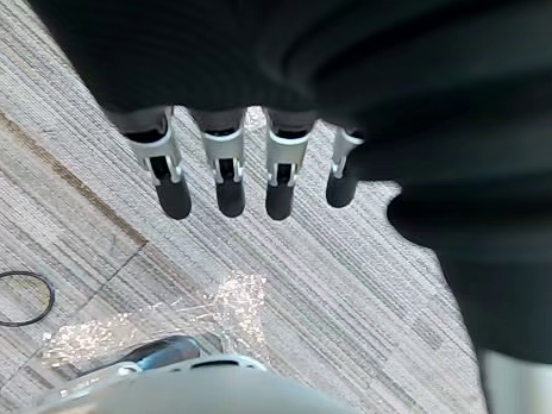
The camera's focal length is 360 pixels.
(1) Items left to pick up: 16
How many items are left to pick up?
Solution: 16 items
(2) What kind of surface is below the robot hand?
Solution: A grey striped carpet
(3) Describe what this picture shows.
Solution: A black robot hand with grey, dark-tipped fingers is held above a grey striped carpet, with a dark ring and some shiny clear plastic lying below.
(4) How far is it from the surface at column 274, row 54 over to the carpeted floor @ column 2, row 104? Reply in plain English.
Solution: Straight-line distance, the surface at column 274, row 54 to the carpeted floor @ column 2, row 104: 59.2 centimetres.
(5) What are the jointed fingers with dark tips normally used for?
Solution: They are normally used for gripping and holding objects.
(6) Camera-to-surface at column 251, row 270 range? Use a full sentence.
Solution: Relative to the camera, the surface at column 251, row 270 sits at a depth of 54.7 centimetres.
